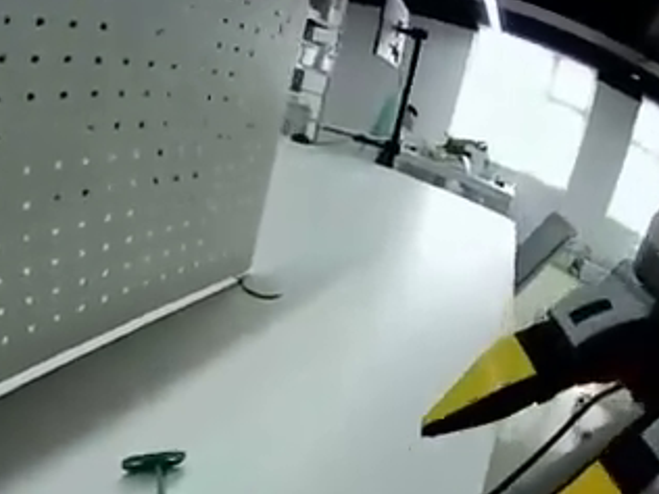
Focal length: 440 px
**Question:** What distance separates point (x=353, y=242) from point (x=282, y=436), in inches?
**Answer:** A string stretched from point (x=353, y=242) to point (x=282, y=436) would measure 21.2 inches.

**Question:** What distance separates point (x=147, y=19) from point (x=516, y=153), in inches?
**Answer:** A string stretched from point (x=147, y=19) to point (x=516, y=153) would measure 209.0 inches.

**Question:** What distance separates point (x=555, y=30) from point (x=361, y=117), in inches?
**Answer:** A string stretched from point (x=555, y=30) to point (x=361, y=117) would measure 109.7 inches.

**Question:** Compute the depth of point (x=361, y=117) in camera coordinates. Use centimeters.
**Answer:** From the lens, point (x=361, y=117) is about 522.4 centimeters away.

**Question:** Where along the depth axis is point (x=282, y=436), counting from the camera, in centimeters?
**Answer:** Point (x=282, y=436) is at a depth of 33.1 centimeters.

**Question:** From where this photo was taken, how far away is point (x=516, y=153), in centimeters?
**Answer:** Relative to the camera, point (x=516, y=153) sits at a depth of 492.0 centimeters.

